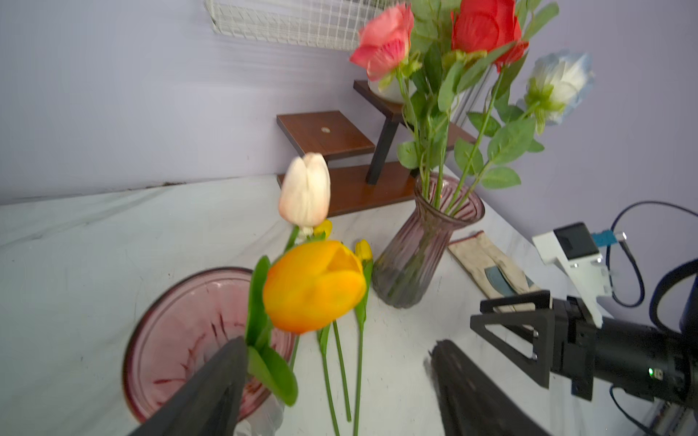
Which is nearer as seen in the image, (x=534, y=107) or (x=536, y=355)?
(x=536, y=355)

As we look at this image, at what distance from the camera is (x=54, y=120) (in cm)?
39.3

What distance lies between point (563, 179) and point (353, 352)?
621 millimetres

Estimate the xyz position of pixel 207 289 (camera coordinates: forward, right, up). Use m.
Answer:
(0.184, -0.102, -0.052)

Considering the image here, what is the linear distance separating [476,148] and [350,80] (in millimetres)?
350

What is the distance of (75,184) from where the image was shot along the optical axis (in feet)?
1.522

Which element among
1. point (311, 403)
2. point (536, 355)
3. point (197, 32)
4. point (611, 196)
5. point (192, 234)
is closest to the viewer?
point (536, 355)

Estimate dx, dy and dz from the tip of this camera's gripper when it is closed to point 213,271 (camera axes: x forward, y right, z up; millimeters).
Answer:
(94, -100, 9)

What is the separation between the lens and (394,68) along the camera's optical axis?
27.8cm

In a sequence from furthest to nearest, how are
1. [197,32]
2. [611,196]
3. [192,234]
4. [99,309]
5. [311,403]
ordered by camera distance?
[611,196] → [192,234] → [197,32] → [99,309] → [311,403]

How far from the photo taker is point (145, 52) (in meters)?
0.385

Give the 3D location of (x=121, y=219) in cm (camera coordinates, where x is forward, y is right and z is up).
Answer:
(45.2, -41.0, -0.9)

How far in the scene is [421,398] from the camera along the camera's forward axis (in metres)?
0.352

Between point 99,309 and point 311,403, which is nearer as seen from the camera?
point 311,403

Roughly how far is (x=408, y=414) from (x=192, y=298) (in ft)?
1.061

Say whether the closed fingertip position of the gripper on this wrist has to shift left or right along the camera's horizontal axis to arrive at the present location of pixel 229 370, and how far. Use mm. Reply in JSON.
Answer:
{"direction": "left", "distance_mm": 37}

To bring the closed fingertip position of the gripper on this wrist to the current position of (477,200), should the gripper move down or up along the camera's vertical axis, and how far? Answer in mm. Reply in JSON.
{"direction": "up", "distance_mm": 70}

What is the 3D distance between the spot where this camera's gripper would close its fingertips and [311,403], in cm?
29.5

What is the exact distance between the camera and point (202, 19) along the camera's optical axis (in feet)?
1.273

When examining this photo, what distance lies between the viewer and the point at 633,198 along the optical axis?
0.492 meters

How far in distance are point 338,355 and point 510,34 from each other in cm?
41.8

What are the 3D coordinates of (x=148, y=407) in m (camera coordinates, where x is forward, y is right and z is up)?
(0.134, -0.107, -0.099)

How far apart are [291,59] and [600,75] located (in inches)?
24.72

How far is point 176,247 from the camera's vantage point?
1.435 ft

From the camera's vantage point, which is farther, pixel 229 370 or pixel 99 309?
pixel 99 309

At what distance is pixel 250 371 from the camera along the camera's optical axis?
5.06 inches

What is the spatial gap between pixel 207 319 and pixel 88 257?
37.0 cm
